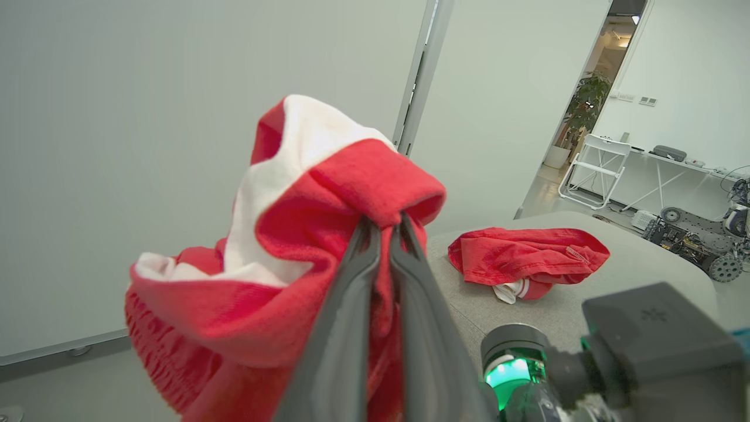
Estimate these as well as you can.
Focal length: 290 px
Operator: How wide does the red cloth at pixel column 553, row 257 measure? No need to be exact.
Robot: 0.12 m
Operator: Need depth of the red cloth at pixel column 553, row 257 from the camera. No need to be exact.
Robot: 0.44 m
